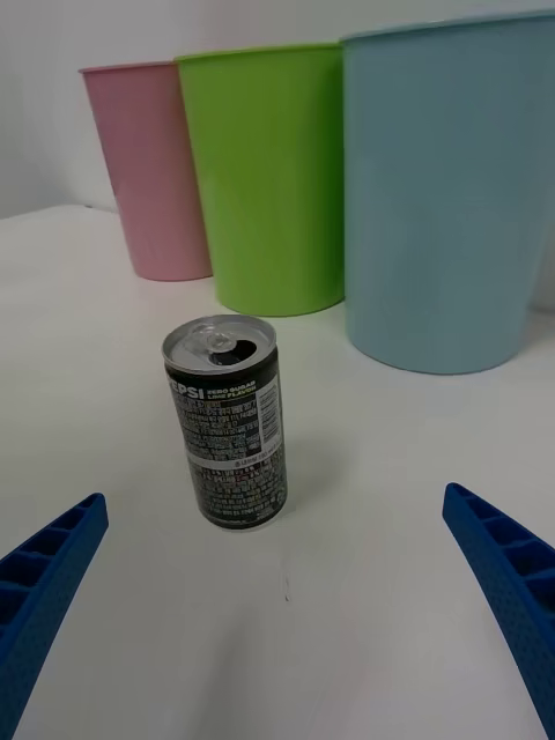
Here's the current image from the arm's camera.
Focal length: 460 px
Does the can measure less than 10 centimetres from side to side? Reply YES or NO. YES
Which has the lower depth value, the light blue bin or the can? the can
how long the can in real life roughly 11 centimetres
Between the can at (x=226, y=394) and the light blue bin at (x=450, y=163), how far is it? roughly 20 centimetres
